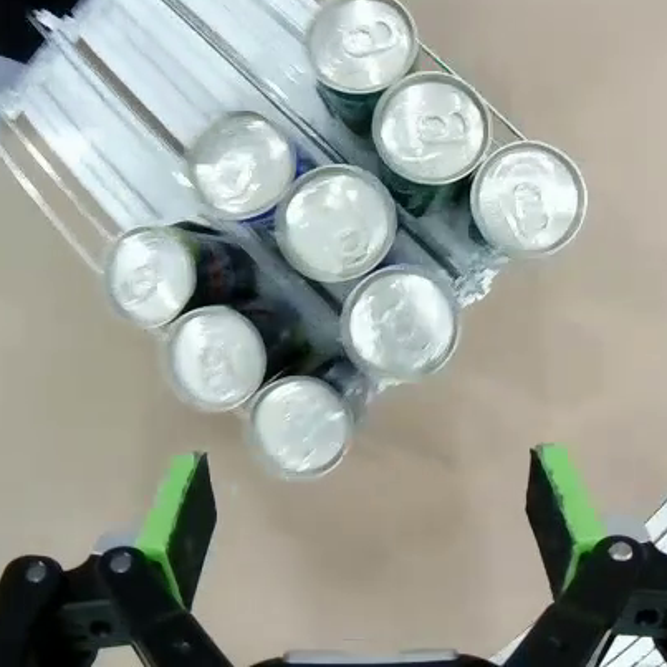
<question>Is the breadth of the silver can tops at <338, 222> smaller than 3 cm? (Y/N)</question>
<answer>N.</answer>
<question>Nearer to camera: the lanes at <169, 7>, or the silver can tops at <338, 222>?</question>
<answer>The silver can tops.</answer>
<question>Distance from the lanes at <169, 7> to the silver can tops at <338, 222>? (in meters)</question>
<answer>0.266 m.</answer>
